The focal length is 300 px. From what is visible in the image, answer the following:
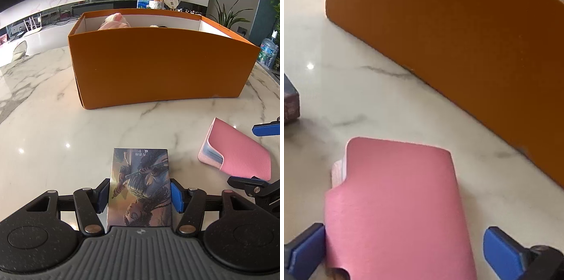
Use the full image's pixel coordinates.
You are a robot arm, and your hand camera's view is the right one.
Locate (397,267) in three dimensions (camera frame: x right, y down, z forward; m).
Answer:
(-0.011, 0.052, 0.117)

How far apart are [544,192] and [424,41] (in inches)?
5.79

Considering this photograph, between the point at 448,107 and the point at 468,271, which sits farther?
the point at 448,107

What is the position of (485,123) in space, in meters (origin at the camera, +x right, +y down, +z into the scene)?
(0.049, -0.014, 0.235)

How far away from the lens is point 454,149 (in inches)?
8.48

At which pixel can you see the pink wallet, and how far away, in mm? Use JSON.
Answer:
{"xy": [399, 218], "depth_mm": 131}

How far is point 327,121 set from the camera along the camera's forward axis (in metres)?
0.20

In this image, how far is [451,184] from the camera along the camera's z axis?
0.15m

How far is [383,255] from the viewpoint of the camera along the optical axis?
120mm

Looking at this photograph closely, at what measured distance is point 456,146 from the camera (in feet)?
0.72

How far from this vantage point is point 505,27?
7.15 inches

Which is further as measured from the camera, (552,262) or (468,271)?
(468,271)

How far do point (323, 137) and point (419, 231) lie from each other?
9.7 centimetres

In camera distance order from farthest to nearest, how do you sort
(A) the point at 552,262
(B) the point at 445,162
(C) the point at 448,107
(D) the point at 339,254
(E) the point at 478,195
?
1. (C) the point at 448,107
2. (E) the point at 478,195
3. (B) the point at 445,162
4. (D) the point at 339,254
5. (A) the point at 552,262

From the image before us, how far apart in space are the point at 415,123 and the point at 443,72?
0.05m

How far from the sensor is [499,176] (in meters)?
0.21

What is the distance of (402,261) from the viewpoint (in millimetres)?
119

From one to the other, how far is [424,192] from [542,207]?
112mm
